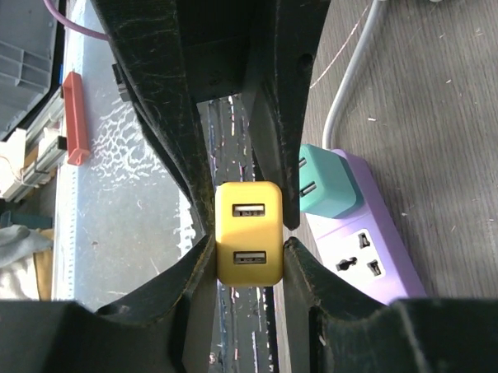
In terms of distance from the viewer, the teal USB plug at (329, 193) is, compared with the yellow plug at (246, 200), farther.
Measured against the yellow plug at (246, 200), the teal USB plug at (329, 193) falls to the right in the image.
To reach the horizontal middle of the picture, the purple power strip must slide left.
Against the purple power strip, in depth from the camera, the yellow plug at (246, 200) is closer.
